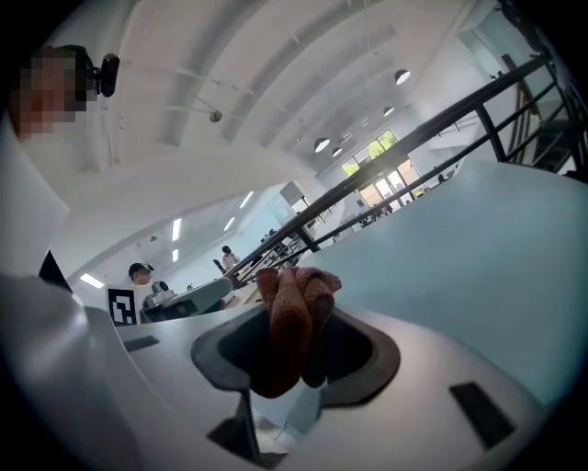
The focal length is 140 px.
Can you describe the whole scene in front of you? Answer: The view is tilted and shows a large, bright indoor space with white walls, a high ceiling, hanging lamps and tall windows. A dark railing runs diagonally beside a pale blue-green surface, and a few people are visible in the view. In the foreground, a gripper holds a reddish-brown piece of fabric.
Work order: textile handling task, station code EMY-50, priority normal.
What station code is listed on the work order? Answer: The station code listed is EMY-50.
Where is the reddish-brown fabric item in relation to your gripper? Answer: Between the gripper's jaws
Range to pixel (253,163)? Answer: 3.50 m
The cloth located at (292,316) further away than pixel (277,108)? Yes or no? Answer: no
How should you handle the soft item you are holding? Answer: Keep a gentle but steady grip on the bunched fabric so that it doesn't slip out or snag.
